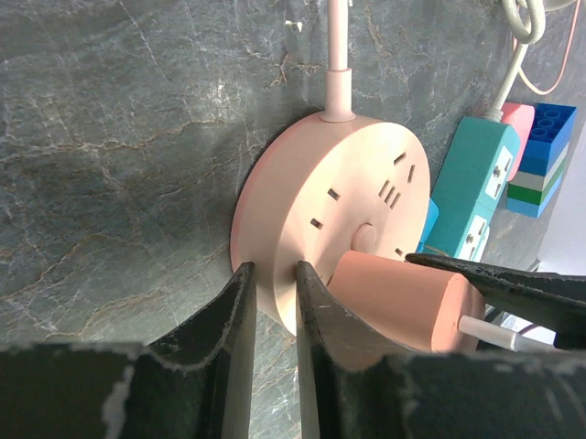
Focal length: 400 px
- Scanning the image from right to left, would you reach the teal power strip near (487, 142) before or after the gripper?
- before
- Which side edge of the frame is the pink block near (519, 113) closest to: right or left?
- right
